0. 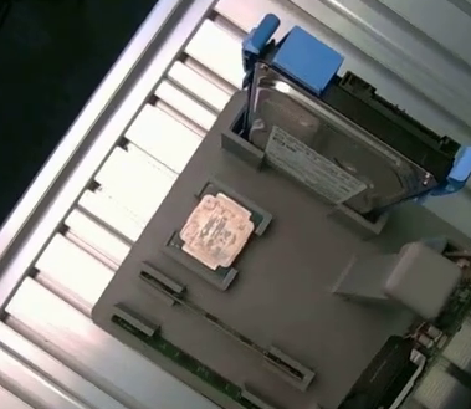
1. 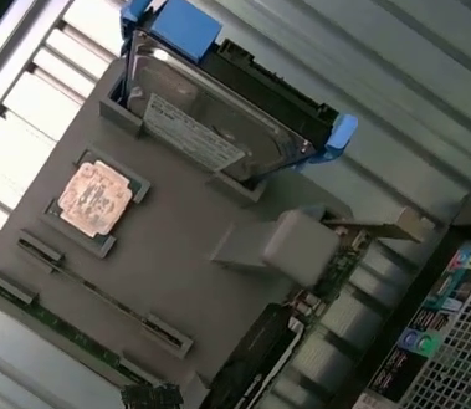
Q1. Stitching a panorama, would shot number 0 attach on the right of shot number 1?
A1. no

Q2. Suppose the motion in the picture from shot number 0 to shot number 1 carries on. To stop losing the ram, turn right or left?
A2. left

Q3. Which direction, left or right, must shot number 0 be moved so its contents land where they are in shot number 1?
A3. left

